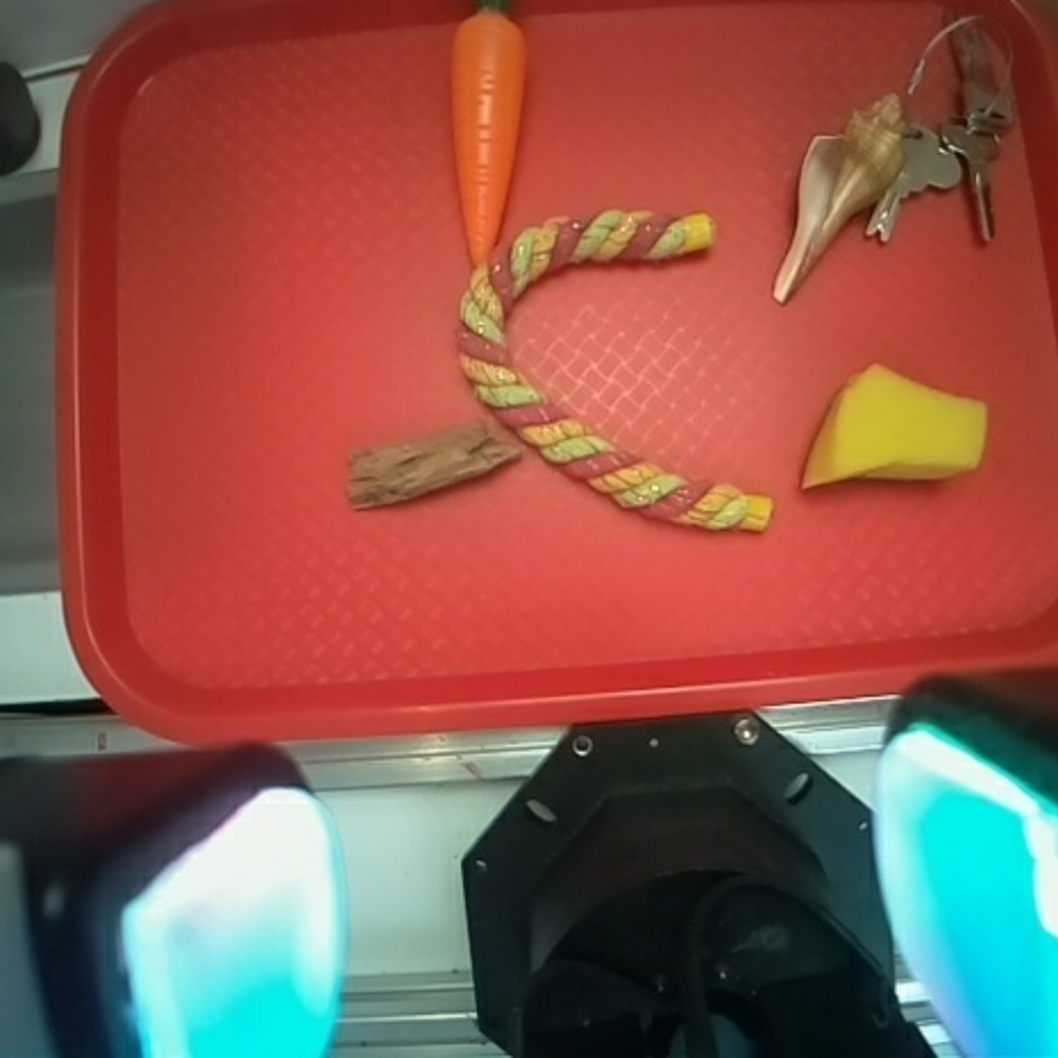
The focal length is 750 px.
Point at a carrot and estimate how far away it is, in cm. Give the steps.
Position in the image: (486, 112)
Opposite edges: (452, 119), (521, 119)
Size in the image = 521 − 452 = 69 px
True size ≈ 2.6 cm
Distance from the camera = focal length × true size / size in the image = 750 × 2.6 / 69 = 28.3 cm
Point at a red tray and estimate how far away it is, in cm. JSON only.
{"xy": [155, 627], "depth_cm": 27.3}
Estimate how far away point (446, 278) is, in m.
0.285
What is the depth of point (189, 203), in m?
0.286
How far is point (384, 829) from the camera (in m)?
0.277
